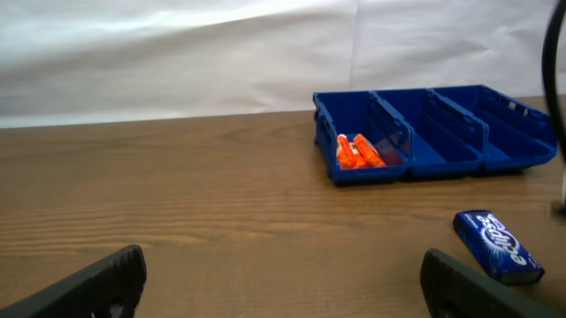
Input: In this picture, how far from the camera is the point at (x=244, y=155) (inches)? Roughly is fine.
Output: 19 inches
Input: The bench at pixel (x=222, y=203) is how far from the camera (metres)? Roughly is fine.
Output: 0.37 metres
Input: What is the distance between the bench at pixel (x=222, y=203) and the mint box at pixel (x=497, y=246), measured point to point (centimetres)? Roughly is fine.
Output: 30 centimetres
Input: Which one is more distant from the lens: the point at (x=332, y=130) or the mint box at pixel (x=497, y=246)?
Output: The point at (x=332, y=130)
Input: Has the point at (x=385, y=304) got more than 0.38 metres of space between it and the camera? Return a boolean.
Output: False
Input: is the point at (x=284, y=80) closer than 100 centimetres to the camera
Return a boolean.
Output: True
